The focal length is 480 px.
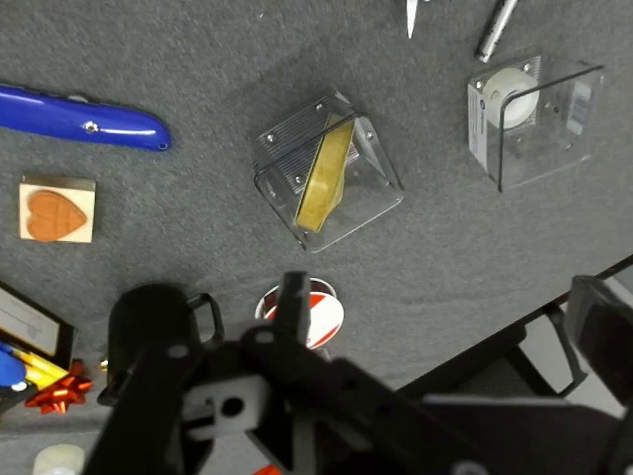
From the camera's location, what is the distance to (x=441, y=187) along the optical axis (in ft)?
1.768

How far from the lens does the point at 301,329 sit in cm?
12.9

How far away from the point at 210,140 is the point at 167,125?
0.038 metres

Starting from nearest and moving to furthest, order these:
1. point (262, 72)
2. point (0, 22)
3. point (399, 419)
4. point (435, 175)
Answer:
1. point (399, 419)
2. point (0, 22)
3. point (262, 72)
4. point (435, 175)

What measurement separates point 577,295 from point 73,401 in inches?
21.52

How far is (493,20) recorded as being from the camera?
42.3cm

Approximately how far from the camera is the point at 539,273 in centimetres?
70.2

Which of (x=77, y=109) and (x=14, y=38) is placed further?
(x=77, y=109)

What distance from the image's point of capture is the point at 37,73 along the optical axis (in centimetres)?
36.8

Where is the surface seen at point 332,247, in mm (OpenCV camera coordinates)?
(19, 11, 551)

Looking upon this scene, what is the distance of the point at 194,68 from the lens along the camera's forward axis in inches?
15.45

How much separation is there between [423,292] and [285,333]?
1.829ft

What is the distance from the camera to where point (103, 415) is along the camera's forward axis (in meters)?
0.608

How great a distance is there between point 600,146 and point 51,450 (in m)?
0.765

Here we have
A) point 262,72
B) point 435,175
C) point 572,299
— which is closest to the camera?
point 572,299

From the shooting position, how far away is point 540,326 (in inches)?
54.27

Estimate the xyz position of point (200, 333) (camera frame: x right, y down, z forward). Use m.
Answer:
(-0.125, 0.105, 0.538)

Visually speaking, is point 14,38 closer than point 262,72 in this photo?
Yes

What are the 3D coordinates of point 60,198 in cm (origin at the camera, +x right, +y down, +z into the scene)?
(-20.3, -3.1, 40.4)

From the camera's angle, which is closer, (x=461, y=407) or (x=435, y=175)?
(x=461, y=407)

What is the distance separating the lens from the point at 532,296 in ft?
2.411

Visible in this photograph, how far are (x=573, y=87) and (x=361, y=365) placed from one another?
1.533ft

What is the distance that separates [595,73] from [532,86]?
55 mm
